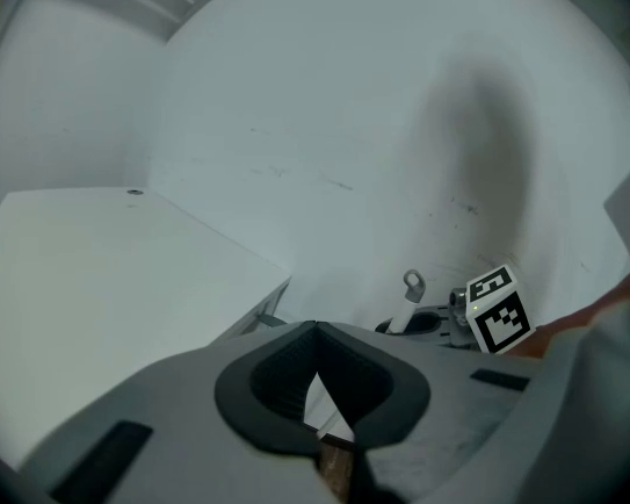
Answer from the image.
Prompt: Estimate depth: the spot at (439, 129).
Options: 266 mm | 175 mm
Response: 266 mm

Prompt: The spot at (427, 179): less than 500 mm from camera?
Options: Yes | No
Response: Yes

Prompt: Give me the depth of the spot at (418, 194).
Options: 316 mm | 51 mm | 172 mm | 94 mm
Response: 316 mm

